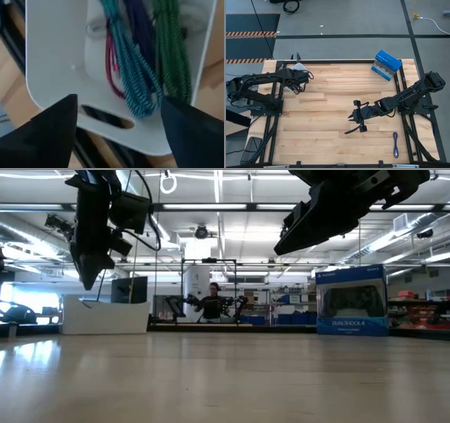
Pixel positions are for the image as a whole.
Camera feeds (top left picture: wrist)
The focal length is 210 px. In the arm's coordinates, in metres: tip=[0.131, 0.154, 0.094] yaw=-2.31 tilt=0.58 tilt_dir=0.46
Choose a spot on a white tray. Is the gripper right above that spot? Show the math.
White tray: pixel (56, 28)
Spot straight below the gripper: (160, 84)
Offset right in the image: about -0.096 m
Offset up in the image: about 0.044 m
Image right, in the arm's axes = (cos(yaw), sin(yaw)) = (cos(-2.31), sin(-2.31)) = (-0.674, -0.739)
Image up, in the arm's axes = (-sin(yaw), cos(yaw)) = (0.739, -0.674)
Move = offset right * image right + offset up * image up = -0.096 * (-0.674, -0.739) + 0.044 * (0.739, -0.674) = (0.097, 0.041) m
New position = tip + move = (0.131, 0.154) + (0.097, 0.041) = (0.228, 0.195) m
Distance to move = sqrt(0.097^2 + 0.041^2) = 0.105 m
Lined up (within 0.02 m)? 0.105 >= 0.02, so no
